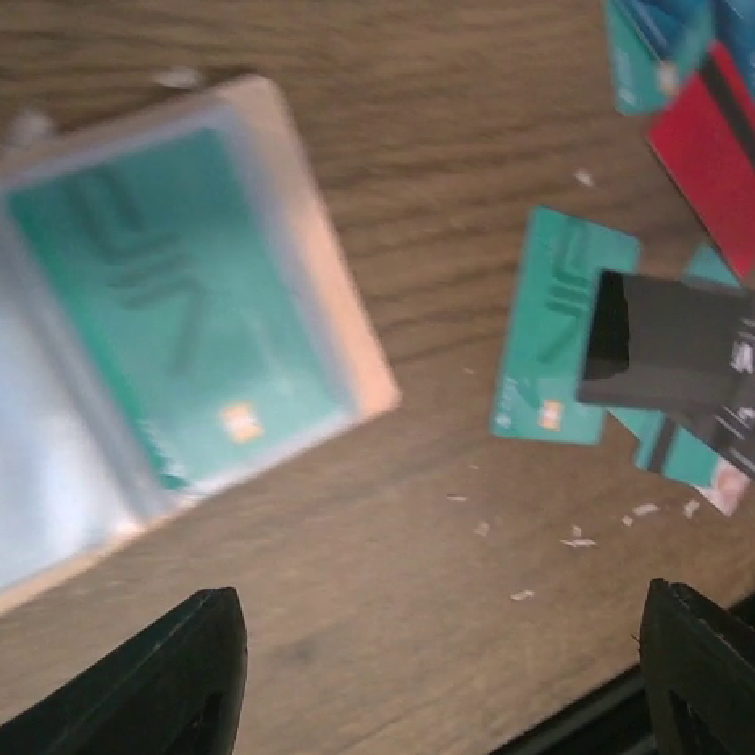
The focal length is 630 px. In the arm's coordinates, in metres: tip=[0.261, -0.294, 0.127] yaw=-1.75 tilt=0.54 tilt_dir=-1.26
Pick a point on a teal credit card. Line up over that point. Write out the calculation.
Teal credit card: at (568, 250)
Where the gripper would land: (274, 452)
Offset right in the image ~ 0.116 m
Offset up in the image ~ 0.060 m
Image right, in the arm's axes = (cos(yaw), sin(yaw)) = (cos(-1.75), sin(-1.75)) = (-0.178, -0.984)
Image up, in the arm's axes = (-sin(yaw), cos(yaw)) = (0.984, -0.178)
Move = offset right * image right + offset up * image up = 0.116 * (-0.178, -0.984) + 0.060 * (0.984, -0.178) = (0.038, -0.125) m
Goal = tip + move = (0.261, -0.294) + (0.038, -0.125) = (0.299, -0.419) m
Length of the move = sqrt(0.038**2 + (-0.125)**2) = 0.131 m
Already lined up (within 0.02 m)? 0.131 >= 0.02, so no
